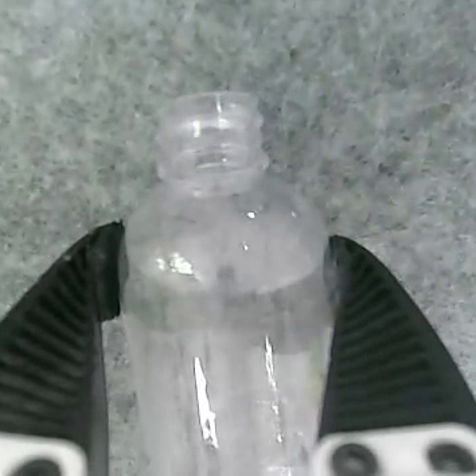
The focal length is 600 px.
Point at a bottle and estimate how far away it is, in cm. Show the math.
Pixel: (218, 226)
Edges: (123, 283), (324, 283)
Apparent size = 324 - 123 = 201 px
Physical size ≈ 4.0 cm
Depth = focal length * physical size / apparent size = 600 * 4.0 / 201 = 11.9 cm
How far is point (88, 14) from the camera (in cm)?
12.2
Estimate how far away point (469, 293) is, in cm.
15.0
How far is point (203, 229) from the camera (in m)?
0.119
